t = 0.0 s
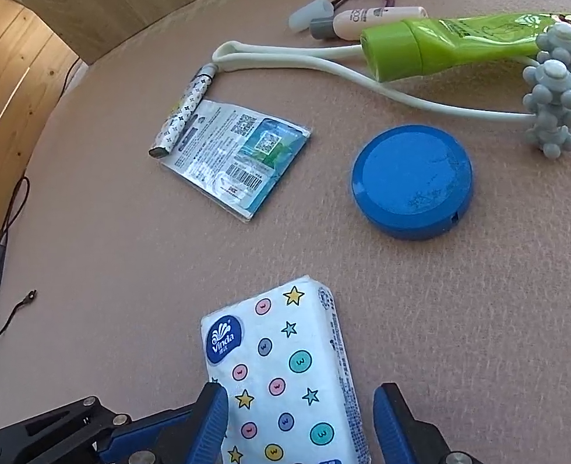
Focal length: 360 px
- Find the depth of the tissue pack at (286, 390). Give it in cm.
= 11.2
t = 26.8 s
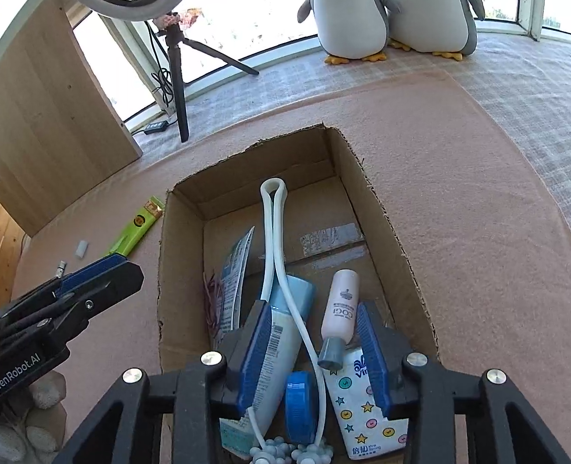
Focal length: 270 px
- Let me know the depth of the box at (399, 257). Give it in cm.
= 14.8
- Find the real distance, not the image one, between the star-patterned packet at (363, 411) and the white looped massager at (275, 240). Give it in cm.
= 13.6
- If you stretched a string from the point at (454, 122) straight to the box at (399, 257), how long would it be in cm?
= 22.7
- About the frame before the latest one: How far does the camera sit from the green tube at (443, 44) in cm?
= 12.7
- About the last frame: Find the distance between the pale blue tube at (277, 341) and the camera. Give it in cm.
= 17.3
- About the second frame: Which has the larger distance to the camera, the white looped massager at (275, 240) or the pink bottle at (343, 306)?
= white looped massager
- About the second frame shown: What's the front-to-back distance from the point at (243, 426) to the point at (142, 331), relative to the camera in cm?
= 11.0
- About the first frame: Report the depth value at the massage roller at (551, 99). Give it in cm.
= 9.5
